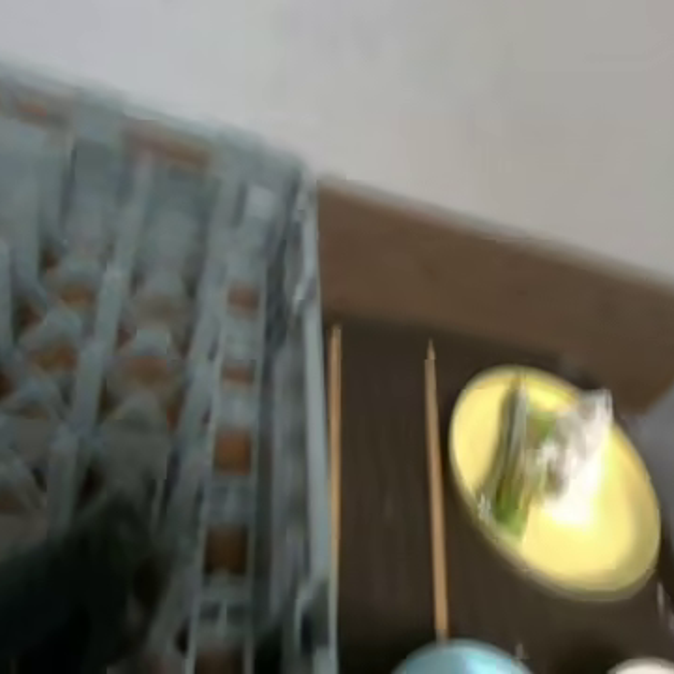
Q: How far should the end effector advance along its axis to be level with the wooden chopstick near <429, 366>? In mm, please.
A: 377 mm
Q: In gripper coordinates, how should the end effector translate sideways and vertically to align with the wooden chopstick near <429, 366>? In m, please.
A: 0.015 m to the right / 0.173 m down
